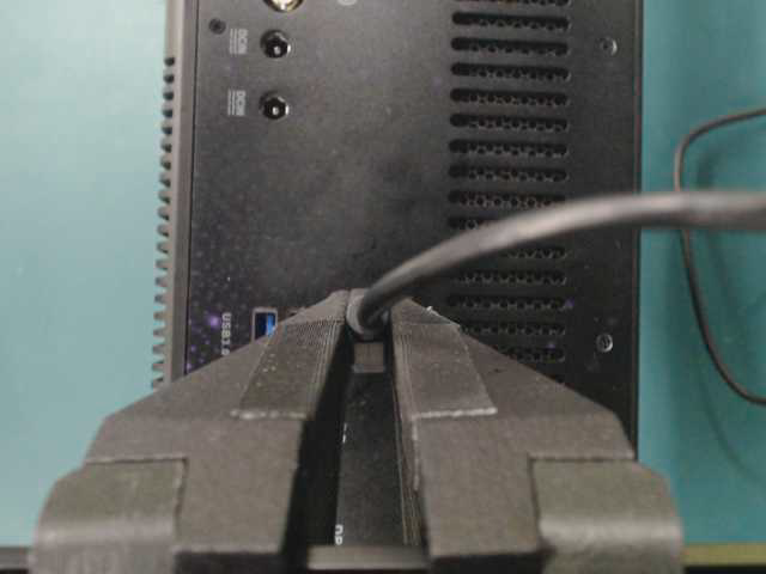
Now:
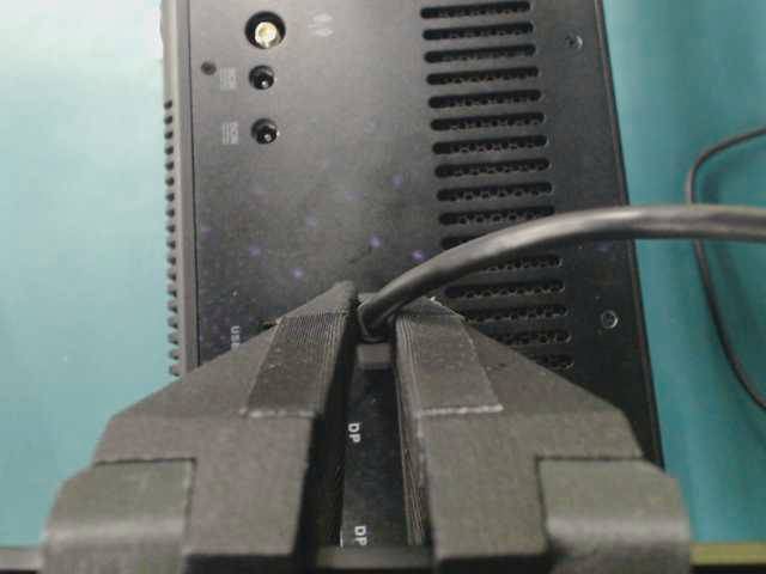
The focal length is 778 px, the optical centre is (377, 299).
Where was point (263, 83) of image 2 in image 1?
[276, 49]
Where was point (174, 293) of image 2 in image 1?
[165, 269]
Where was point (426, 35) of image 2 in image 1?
[455, 17]
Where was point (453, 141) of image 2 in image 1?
[470, 139]
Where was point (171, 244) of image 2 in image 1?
[165, 216]
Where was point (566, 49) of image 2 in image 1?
[599, 53]
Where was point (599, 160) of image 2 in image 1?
[617, 177]
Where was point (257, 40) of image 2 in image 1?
[273, 1]
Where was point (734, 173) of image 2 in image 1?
[722, 153]
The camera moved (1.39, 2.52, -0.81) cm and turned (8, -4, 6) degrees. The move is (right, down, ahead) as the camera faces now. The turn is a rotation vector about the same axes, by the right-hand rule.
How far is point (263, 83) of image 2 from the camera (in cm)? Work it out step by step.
Same point in image 1: (276, 49)
Lens distortion: small
Without the rotation = (276, 49) rotated by (-8, 4, -6) degrees = (314, 174)
Disparity in y = 174 - 83 = 91 px
Pixels from centre = 174 - 299 = -125 px
Depth = (focal length · move down - pixels from centre · move ahead) / disparity = (778 · 2.52 - (-125) · (-0.81)) / 91 = (1960.56 - 101.25) / 91 = 1859.31 / 91 = 20.4 cm
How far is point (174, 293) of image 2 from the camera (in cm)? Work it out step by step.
Same point in image 1: (165, 269)
Lens distortion: small
Without the rotation = (165, 269) rotated by (-8, 4, -6) degrees = (225, 397)
Disparity in y = 397 - 293 = 104 px
Pixels from centre = 397 - 299 = 98 px
Depth = (focal length · move down - pixels from centre · move ahead) / disparity = (778 · 2.52 - 98 · (-0.81)) / 104 = (1960.56 - (-79.38)) / 104 = 2039.94 / 104 = 19.6 cm
